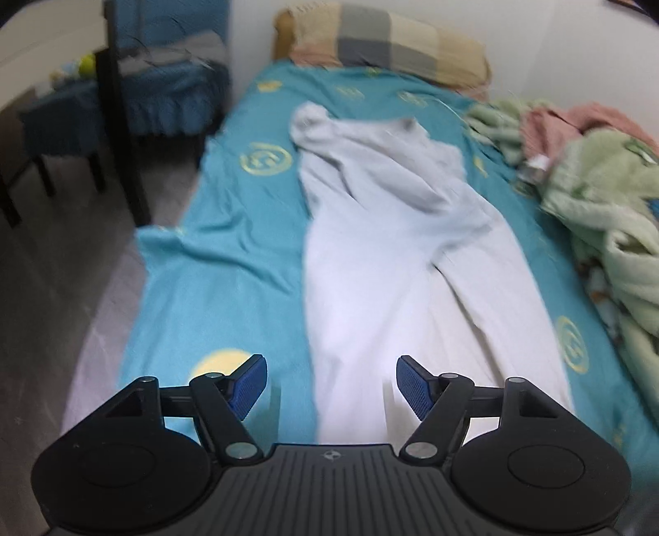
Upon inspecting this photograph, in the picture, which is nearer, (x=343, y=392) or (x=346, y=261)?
(x=343, y=392)

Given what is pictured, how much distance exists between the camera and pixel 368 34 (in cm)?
71.2

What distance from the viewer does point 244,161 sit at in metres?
0.385

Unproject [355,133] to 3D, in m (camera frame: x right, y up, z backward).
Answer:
(0.030, 0.200, -0.362)

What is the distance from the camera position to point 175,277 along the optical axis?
267mm

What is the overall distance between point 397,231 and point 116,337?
67.5 centimetres

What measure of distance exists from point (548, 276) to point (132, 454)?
475 millimetres

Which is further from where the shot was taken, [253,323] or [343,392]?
[253,323]

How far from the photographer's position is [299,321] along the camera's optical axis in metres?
0.252

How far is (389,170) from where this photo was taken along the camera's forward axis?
1.117 feet

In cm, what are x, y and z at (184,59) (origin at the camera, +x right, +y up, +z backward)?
(-43.5, 67.1, -63.6)

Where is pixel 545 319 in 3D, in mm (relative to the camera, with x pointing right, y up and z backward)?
(237, -36, -280)

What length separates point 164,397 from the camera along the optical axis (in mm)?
85

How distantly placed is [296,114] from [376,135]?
0.488 ft

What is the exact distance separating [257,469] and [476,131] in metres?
0.862

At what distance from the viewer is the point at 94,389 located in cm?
51.0

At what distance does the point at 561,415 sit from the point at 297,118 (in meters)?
0.476

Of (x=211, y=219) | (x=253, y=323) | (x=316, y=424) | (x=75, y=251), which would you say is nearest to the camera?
(x=316, y=424)

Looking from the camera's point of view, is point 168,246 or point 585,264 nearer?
point 168,246

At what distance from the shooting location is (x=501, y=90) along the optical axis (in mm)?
1021

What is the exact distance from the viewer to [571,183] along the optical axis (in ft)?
1.255

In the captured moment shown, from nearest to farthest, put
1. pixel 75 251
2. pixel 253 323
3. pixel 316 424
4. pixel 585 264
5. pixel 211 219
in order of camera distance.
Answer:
1. pixel 316 424
2. pixel 253 323
3. pixel 211 219
4. pixel 585 264
5. pixel 75 251

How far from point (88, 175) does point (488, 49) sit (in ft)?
5.727
